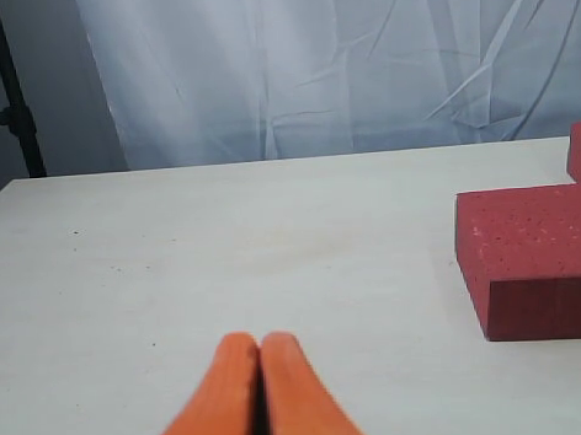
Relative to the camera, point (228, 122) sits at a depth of 76.6 cm.
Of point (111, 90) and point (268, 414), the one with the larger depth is point (111, 90).
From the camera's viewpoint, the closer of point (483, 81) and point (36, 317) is point (36, 317).
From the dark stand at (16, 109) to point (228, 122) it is 27.3 cm.
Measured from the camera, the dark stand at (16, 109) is 76.3 cm away.
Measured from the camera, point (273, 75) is 72.9 cm away.
